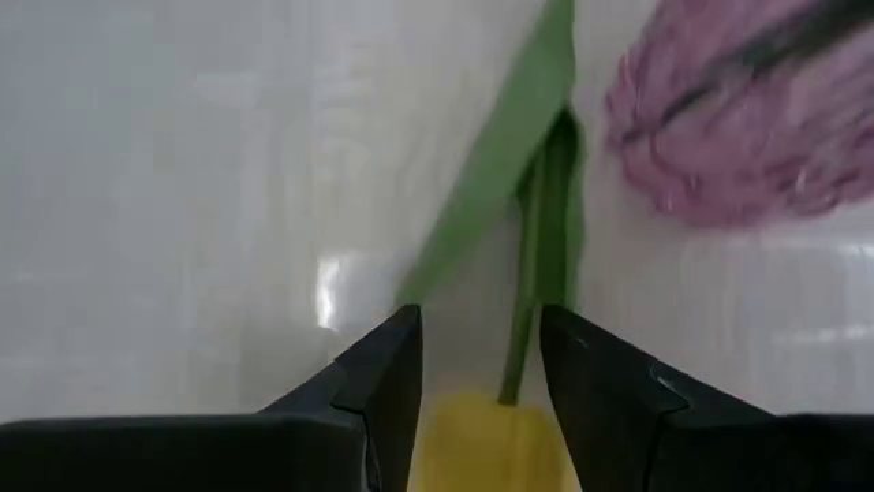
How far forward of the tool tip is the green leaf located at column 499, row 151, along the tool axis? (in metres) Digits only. 0.034
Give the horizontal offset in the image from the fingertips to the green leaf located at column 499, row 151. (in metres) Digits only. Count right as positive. 0.007
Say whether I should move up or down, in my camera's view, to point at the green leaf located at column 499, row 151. up
